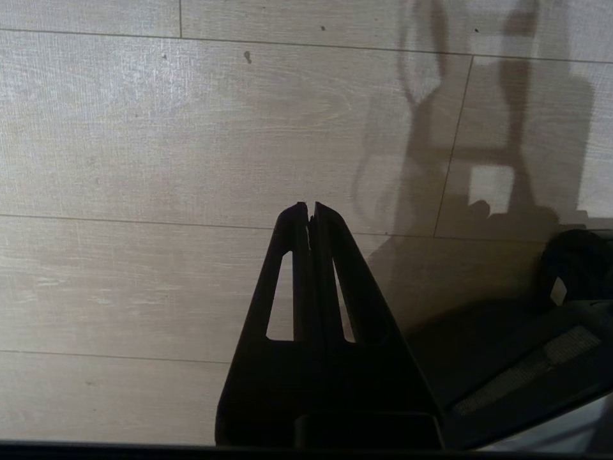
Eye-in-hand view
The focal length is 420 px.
Question: Is pixel (467, 427) further back in the scene than pixel (212, 192)? Write 1 for yes and 0 for no.
Answer: 0

Question: Is pixel (108, 352) further back in the scene than pixel (100, 26)? Write 1 for yes and 0 for no.
Answer: 1

Question: Is pixel (104, 437) further back in the scene than pixel (195, 91)? Write 1 for yes and 0 for no.
Answer: 1

Question: At what distance from the camera does pixel (438, 115) appear, in m? No need to be exact.
Answer: 0.44

Question: What is the Euclidean distance between pixel (438, 115) and pixel (108, 352), in m? No need to be exact.
Answer: 0.49

